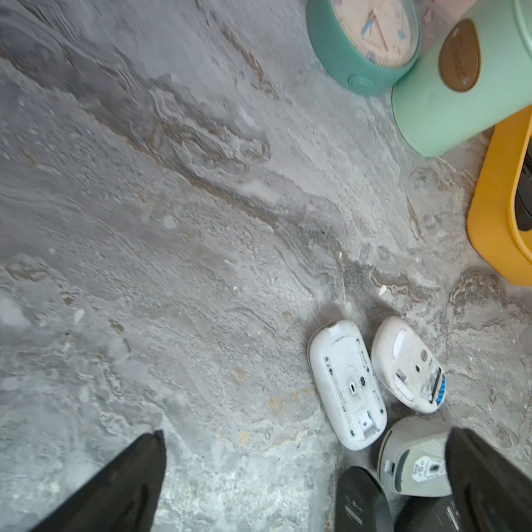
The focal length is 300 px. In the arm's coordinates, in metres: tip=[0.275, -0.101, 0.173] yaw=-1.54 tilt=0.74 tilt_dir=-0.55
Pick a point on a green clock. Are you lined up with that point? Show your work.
Green clock: at (364, 34)
Spot straight below the gripper: (215, 365)
Error right in the image ≈ 0.122 m
Error up in the image ≈ 0.291 m
Image right, in the arm's axes = (cos(yaw), sin(yaw)) = (cos(-1.54), sin(-1.54)) = (0.031, -1.000)
Image up, in the arm's axes = (-sin(yaw), cos(yaw)) = (1.000, 0.031)
Move = error right × image right + error up × image up = 0.122 × (0.031, -1.000) + 0.291 × (1.000, 0.031) = (0.295, -0.113) m
Target = tip + move = (0.275, -0.101) + (0.295, -0.113) = (0.570, -0.214) m
Distance to move = √(0.295² + (-0.113)²) = 0.316 m
Lined up (within 0.02 m)? 0.316 ≥ 0.02, so no
